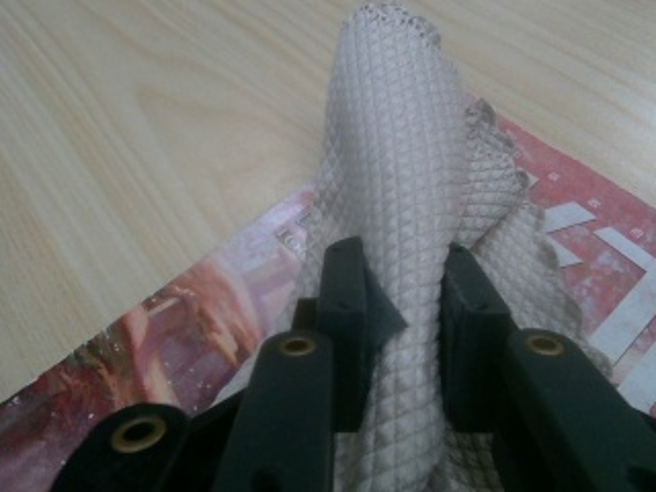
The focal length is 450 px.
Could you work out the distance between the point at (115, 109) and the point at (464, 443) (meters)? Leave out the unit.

0.163

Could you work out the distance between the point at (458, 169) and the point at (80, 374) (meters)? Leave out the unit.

0.102

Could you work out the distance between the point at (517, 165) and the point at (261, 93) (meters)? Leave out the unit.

0.096

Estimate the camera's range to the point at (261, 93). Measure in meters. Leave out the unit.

0.167

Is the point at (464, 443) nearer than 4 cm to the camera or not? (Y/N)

N.

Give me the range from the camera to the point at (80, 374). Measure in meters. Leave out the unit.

0.112

